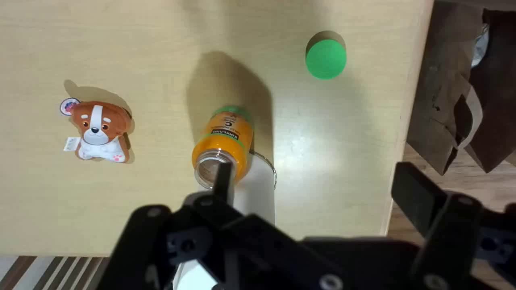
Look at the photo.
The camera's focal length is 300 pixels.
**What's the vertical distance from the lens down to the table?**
54.6 cm

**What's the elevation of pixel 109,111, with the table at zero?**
3.6 cm

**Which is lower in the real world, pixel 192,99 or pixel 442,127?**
pixel 192,99

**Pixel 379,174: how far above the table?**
0.0 cm

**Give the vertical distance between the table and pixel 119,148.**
4.1 cm

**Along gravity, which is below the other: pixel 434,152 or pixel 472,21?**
pixel 434,152

